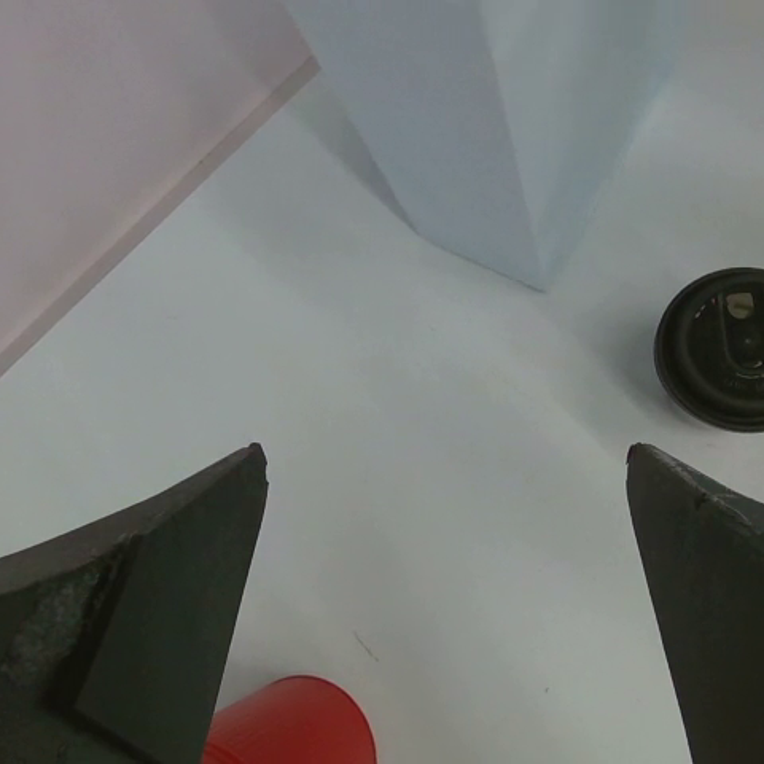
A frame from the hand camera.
Question: Left or right: which way does the bag at (x=494, y=110) travel to reach the cup at (x=747, y=347) in this shot?
[1] right [2] left
Answer: 1

Question: Can you tell me whether moving the gripper 10cm forward would leave its fingertips short of the bag at (x=494, y=110)?
[1] No [2] Yes
Answer: 2

Question: Is the bag at (x=494, y=110) located up or down from the cup at (x=747, y=347), as seen in the picture?
[1] down [2] up
Answer: 2

